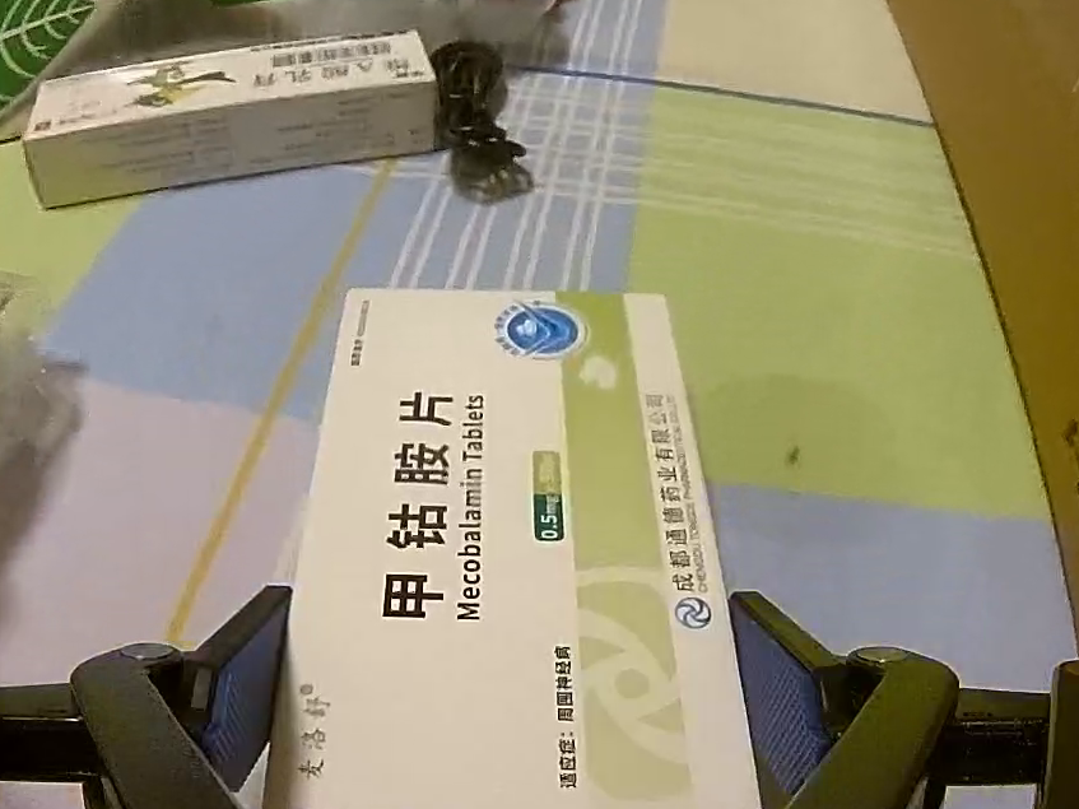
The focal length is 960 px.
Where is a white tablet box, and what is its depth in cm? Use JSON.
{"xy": [516, 558], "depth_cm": 13.5}
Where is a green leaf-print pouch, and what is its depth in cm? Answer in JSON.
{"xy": [7, 49], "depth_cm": 28.6}
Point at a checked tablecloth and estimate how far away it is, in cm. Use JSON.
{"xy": [835, 316], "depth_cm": 24.3}
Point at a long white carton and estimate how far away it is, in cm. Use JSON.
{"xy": [236, 119], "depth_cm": 26.3}
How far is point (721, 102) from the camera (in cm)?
31.3
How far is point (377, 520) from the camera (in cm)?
13.9
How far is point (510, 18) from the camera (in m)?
0.311
